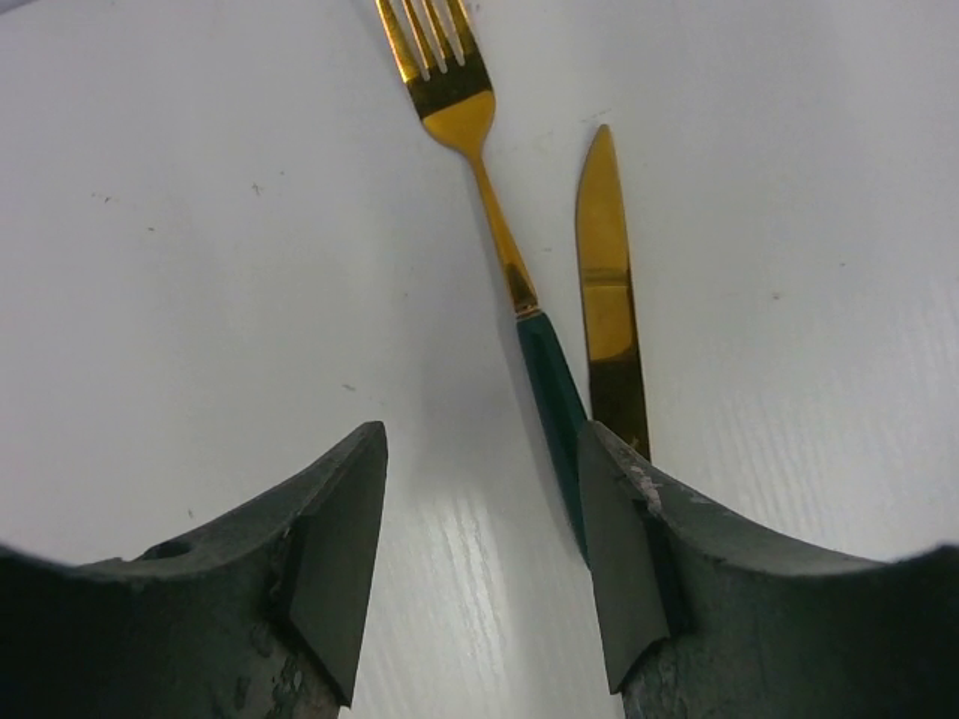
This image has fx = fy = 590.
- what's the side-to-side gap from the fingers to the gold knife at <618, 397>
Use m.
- That's 0.041 m right.
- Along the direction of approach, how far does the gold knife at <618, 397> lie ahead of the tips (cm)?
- Roughly 2.1 cm ahead of the tips.
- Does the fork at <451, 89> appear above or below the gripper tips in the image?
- In the image, the fork at <451, 89> is above the gripper tips.
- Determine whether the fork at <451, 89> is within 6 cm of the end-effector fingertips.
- no
